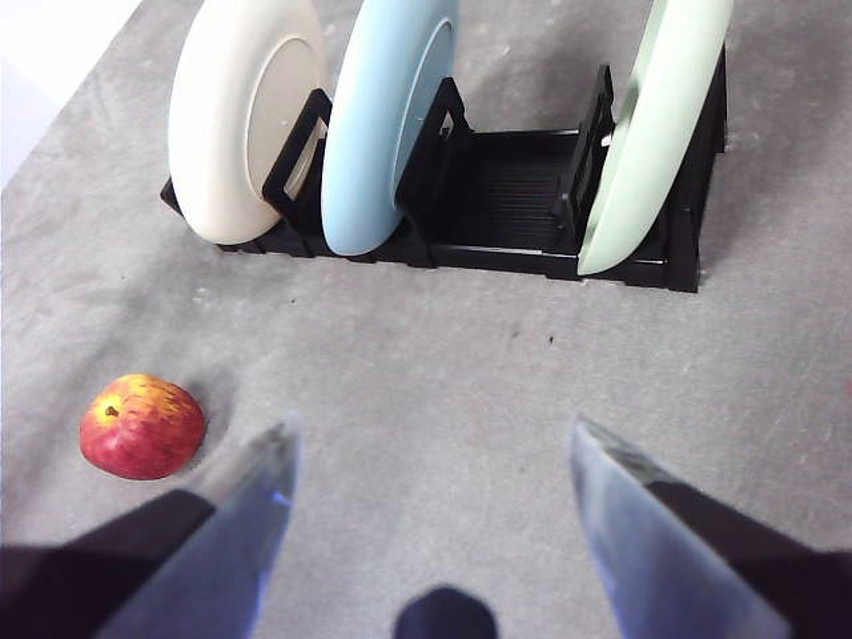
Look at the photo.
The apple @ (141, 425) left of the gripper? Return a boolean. True
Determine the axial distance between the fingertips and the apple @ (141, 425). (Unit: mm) 228 millimetres from the fingertips.
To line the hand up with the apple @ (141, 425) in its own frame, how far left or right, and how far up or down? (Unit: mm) Move the gripper 192 millimetres left and 136 millimetres down.
